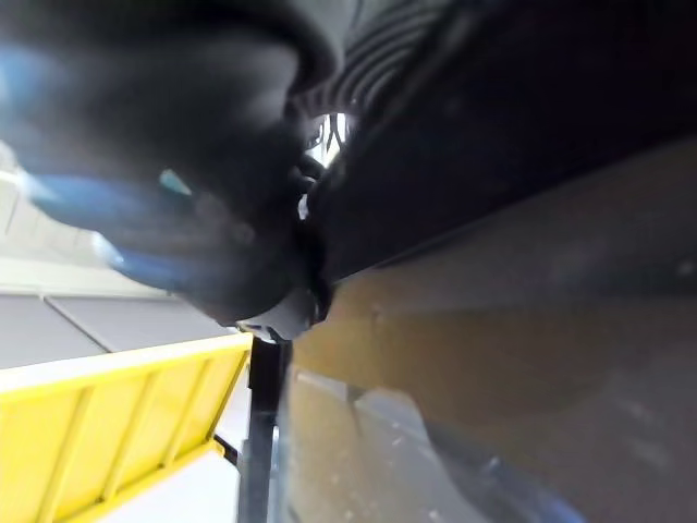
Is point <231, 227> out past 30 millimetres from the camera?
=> Yes
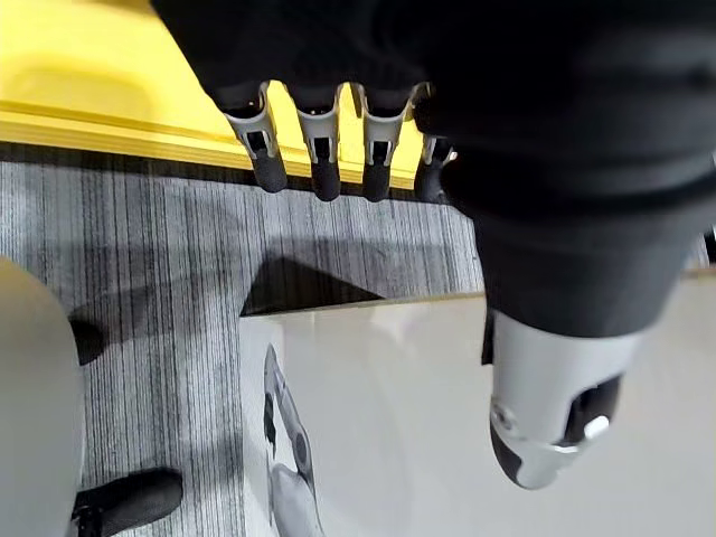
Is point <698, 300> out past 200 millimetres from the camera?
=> No
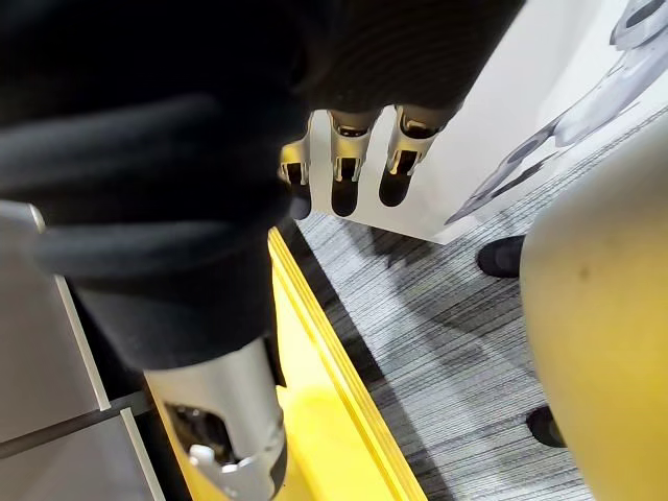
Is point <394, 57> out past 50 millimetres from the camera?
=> Yes
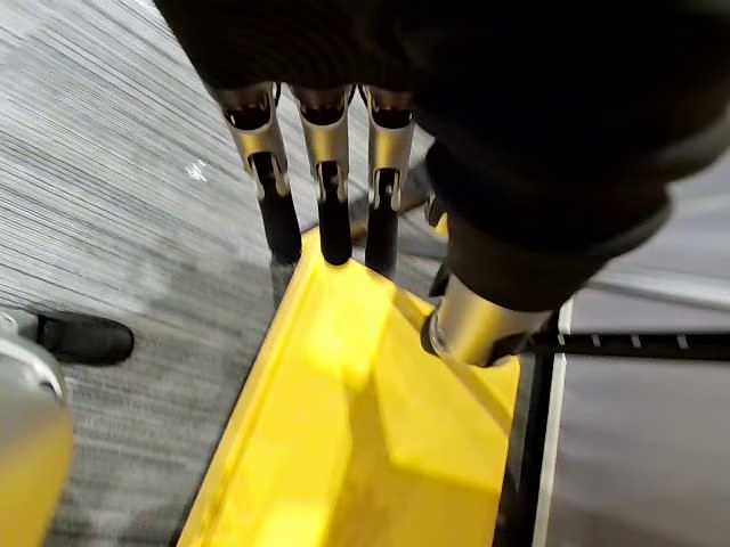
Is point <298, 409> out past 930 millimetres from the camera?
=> No
